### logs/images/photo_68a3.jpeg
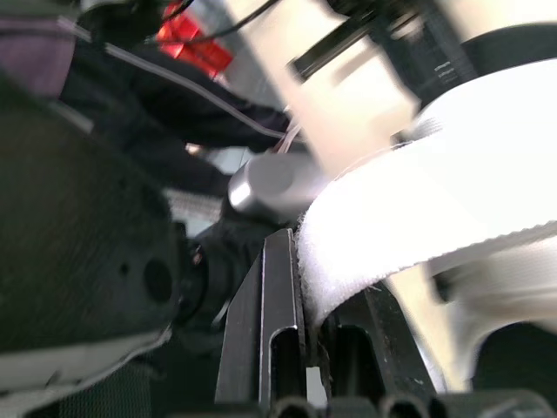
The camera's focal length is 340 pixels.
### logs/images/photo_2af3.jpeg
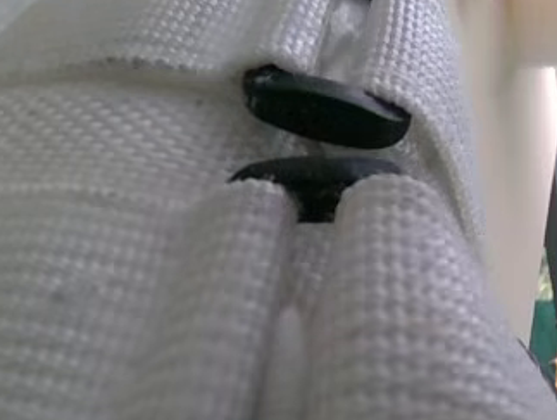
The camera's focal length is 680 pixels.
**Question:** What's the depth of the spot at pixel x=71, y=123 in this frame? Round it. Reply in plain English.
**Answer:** Somewhere near 7 cm.

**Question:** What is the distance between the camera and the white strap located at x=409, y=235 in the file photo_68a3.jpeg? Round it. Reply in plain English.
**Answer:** Maybe 6 cm.

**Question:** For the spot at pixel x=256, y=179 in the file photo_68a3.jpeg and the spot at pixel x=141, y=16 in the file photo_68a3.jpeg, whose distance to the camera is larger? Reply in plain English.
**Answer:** The spot at pixel x=256, y=179 in the file photo_68a3.jpeg, it's more distant.

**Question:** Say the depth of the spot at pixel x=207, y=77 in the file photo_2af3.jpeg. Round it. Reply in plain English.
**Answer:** That's 7 cm.

